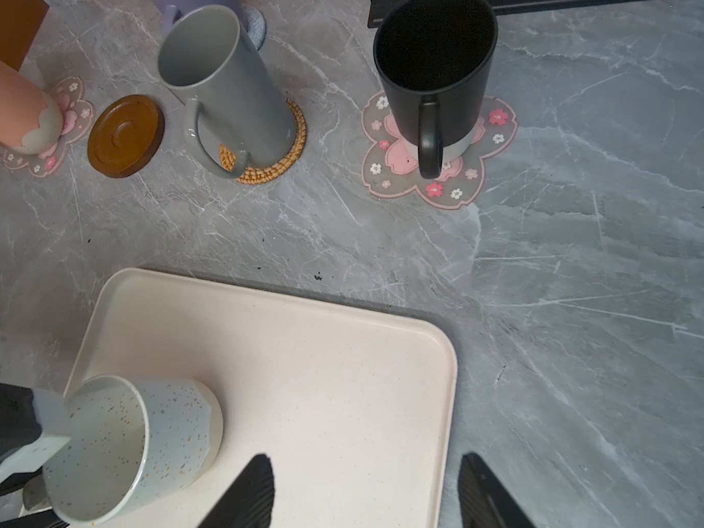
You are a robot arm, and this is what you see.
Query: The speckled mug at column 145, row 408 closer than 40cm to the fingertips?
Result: yes
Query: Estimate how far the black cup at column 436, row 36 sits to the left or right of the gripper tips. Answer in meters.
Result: About 0.064m right, I think.
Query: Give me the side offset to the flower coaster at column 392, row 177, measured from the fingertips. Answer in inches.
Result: About 1.2in right.
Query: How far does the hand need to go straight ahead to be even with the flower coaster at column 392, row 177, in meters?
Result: 0.286m.
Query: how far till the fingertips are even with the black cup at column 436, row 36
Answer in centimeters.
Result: 27.9cm more.
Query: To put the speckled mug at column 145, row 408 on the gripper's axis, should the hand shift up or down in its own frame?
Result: Go down.
